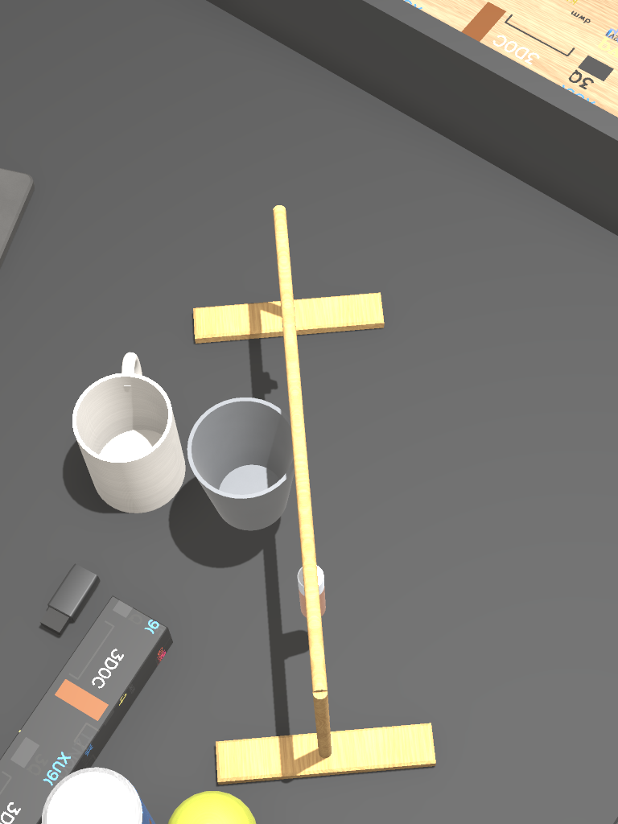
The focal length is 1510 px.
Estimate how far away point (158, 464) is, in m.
1.151
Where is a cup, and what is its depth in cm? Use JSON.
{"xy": [244, 460], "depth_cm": 117.0}
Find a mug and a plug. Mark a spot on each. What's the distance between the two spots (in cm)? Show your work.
Mug: at (126, 432), depth ≈ 123.8 cm
Plug: at (70, 599), depth ≈ 116.3 cm
Gap in the image plane ≈ 13.2 cm
Depth gap = 123.8 − 116.3 = 7.5 cm
Straight-line distance = √(gap in the image plane² + depth gap²) = √(13.2² + 7.5²) = 15.2 cm
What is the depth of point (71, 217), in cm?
134.0
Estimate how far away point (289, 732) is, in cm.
112.5
